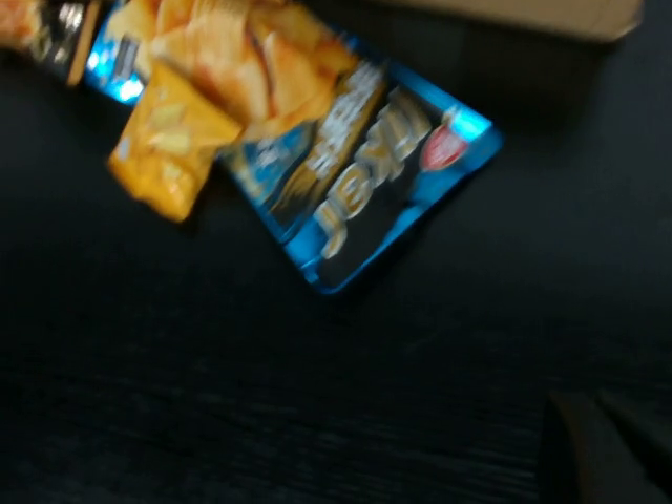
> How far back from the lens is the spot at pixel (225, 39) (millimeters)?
~377 mm
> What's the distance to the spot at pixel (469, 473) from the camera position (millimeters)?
~362 mm
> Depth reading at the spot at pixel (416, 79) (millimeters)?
~430 mm
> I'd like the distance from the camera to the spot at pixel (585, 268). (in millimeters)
~390 mm
